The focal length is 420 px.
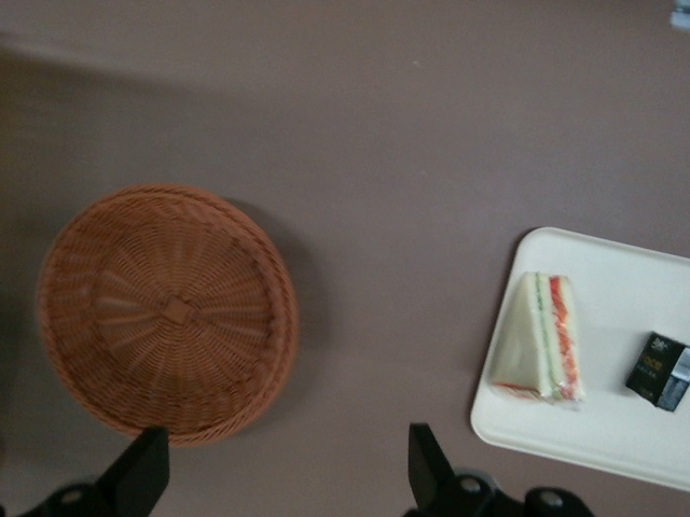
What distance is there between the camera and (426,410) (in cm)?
50.9

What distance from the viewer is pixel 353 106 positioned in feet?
1.557

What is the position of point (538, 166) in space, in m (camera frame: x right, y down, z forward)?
(0.216, -0.111, 0.471)

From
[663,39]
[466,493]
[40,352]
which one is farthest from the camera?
[40,352]

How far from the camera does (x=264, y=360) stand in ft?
1.599

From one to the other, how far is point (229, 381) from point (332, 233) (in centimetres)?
21.8

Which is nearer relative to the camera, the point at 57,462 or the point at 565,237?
the point at 565,237

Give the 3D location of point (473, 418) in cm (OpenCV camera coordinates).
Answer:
(15.3, 18.7, 50.5)

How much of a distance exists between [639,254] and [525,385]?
0.652 ft

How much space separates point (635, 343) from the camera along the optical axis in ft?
1.594

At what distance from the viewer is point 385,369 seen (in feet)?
1.660

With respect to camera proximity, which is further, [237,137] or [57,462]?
[57,462]

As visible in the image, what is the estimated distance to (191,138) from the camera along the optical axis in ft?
1.600

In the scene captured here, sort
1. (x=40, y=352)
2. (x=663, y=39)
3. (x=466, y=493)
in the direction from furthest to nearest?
(x=40, y=352)
(x=663, y=39)
(x=466, y=493)

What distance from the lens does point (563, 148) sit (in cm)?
46.8

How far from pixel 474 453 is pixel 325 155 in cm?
40.4

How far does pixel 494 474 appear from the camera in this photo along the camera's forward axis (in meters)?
0.513

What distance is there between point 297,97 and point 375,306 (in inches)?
10.18

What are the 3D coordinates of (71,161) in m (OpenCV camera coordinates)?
(-0.331, -0.124, 0.498)

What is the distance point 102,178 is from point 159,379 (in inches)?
9.93

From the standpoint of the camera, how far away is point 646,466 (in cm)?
50.1

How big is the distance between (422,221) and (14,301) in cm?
51.3
